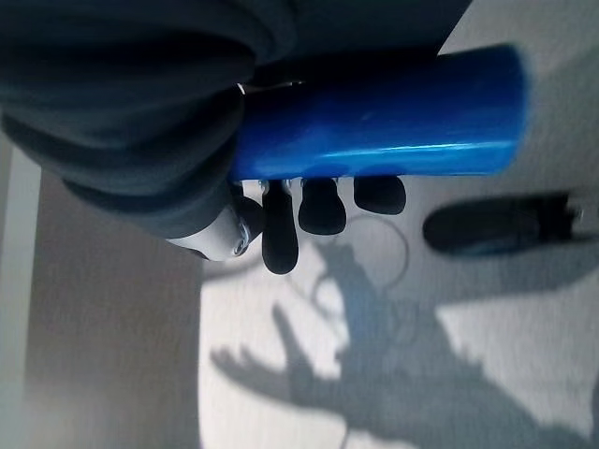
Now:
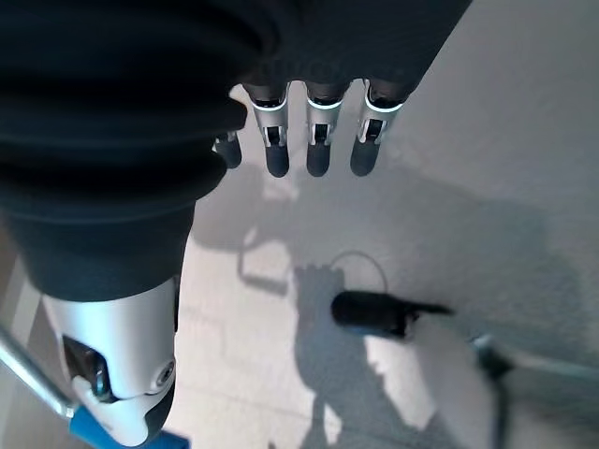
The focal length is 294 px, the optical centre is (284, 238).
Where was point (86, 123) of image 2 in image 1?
on the gripper
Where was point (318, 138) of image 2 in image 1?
moved
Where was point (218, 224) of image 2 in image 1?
hidden
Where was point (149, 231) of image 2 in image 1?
on the gripper
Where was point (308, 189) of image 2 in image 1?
hidden
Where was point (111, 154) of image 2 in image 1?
on the gripper
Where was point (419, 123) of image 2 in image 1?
out of view
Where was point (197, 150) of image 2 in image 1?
on the gripper
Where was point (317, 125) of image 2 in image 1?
moved
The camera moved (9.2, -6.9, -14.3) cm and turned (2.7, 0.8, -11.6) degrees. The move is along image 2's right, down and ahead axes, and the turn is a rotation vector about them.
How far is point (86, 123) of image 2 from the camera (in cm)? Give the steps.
Same point in image 1: it moves with the camera, so can't triangulate
Estimated depth ≈ 4.3 cm
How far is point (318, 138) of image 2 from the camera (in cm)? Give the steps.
Same point in image 1: it moved, so can't triangulate
Estimated depth ≈ 18.0 cm
